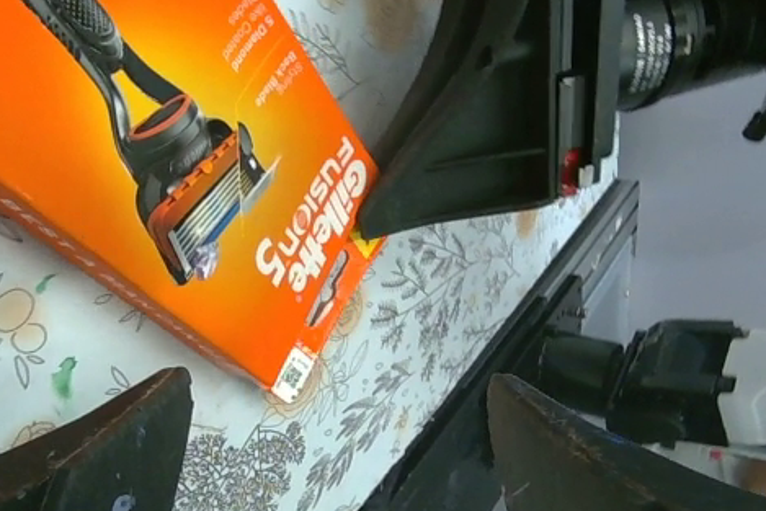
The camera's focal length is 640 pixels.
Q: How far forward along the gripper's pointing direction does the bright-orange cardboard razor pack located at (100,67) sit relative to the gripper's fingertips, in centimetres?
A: Approx. 6.3 centimetres.
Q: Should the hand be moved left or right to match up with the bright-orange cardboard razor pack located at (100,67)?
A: Left.
